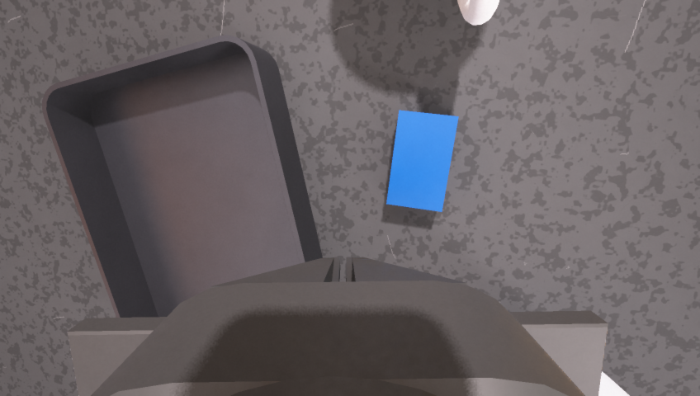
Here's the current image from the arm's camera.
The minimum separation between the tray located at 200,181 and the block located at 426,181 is 0.05 m.
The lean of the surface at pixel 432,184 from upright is 90 degrees.
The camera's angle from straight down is 16 degrees.
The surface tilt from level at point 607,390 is 85 degrees.
